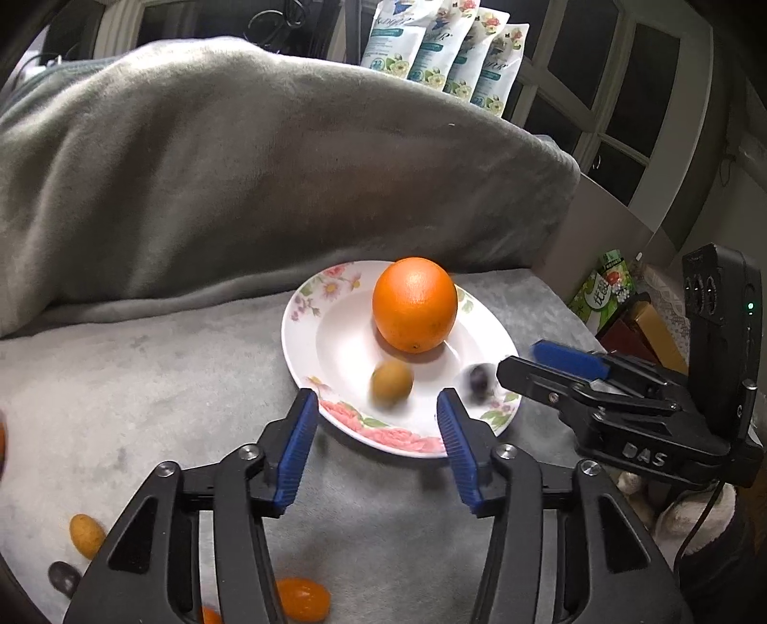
<question>How wide is the large orange at <413, 295>, so I know how far to open the claw? [cm] Reply in plain English.</question>
<answer>The true width of the large orange at <413, 295> is 6.0 cm.</answer>
